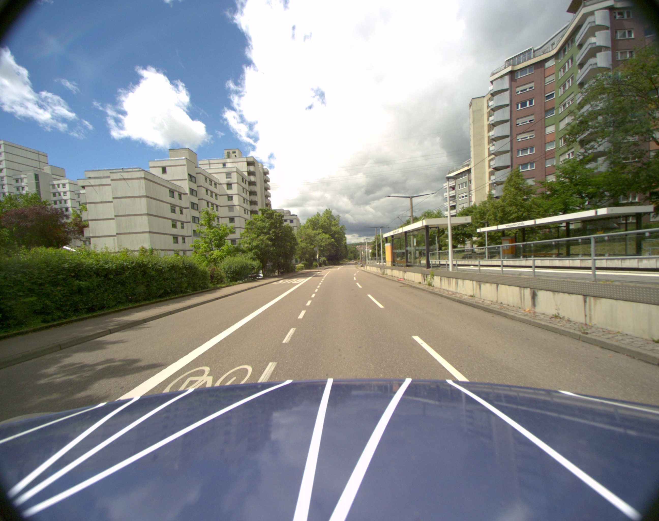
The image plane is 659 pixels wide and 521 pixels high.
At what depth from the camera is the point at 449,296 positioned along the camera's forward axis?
9.48 meters

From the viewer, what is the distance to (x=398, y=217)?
3034 cm

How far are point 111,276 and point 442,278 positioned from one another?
41.8 ft

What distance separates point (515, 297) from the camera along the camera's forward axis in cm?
622

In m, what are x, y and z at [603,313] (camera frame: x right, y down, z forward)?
(4.94, 0.91, 4.19)

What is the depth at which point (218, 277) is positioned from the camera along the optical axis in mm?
15672

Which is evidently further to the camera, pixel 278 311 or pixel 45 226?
pixel 45 226

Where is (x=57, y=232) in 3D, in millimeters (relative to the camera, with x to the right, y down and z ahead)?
(-48158, -5397, 40695)

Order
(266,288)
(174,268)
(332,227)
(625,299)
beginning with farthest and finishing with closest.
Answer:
(332,227), (266,288), (174,268), (625,299)

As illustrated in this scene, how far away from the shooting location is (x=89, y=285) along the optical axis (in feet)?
23.5

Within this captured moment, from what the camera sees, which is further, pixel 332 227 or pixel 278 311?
pixel 332 227

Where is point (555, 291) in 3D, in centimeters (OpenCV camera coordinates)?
(492, 63, 507)

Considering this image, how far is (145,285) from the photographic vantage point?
30.4 ft

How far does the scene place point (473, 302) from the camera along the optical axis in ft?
26.2

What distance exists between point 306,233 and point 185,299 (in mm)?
37337

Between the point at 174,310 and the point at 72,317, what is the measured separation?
2.54 metres

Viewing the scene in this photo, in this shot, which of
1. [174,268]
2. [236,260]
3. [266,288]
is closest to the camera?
[174,268]

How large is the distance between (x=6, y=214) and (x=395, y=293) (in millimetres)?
59888

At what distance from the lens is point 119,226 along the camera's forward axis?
3593 centimetres

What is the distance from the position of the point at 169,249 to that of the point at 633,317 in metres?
49.1

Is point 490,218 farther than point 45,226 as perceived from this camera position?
No

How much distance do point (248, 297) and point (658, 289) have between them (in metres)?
12.9

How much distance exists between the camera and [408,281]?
15.2 meters
